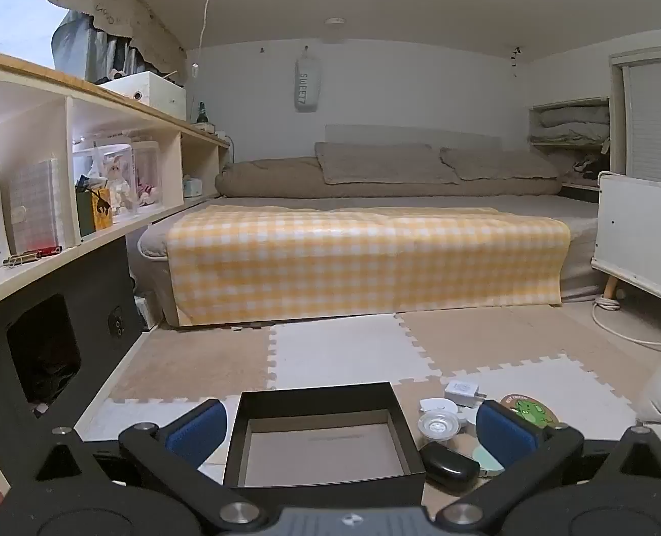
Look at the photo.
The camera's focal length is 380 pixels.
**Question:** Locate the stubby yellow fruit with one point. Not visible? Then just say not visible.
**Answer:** not visible

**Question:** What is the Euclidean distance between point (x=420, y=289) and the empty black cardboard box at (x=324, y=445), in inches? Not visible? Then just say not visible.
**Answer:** 19.8 inches

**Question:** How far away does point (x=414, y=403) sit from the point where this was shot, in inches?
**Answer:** 21.0 inches

